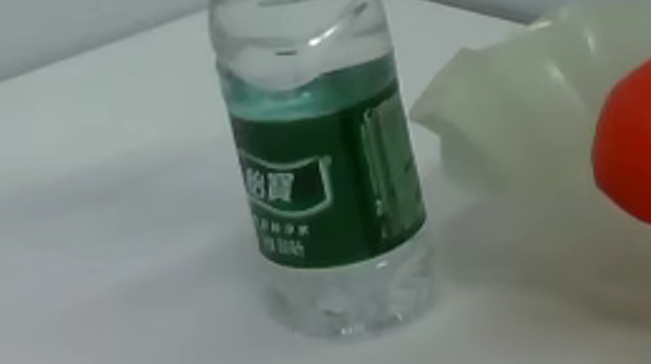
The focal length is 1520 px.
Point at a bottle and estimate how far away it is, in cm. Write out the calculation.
Location: (297, 11)
Opposite edges: (233, 131), (398, 96)
Size in pixels = √((398 − 233)² + (131 − 96)²) = 169 px
Real size ≈ 5.6 cm
Distance from the camera = focal length × real size ÷ size in pixels = 1520 × 5.6 ÷ 169 = 50.4 cm
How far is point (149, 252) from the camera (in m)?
0.630
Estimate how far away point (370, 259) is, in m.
0.509
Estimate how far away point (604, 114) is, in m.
0.525
